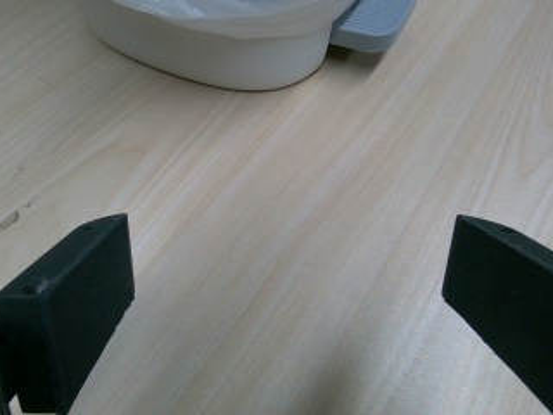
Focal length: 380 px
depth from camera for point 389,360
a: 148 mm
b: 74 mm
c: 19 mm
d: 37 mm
a

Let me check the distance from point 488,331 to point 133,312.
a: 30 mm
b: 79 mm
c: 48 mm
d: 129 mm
d

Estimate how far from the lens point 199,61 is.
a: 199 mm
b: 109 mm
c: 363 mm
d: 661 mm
a

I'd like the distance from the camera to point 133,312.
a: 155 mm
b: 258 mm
a

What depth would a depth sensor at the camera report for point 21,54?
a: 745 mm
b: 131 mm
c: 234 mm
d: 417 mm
c

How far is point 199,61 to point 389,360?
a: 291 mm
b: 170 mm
b

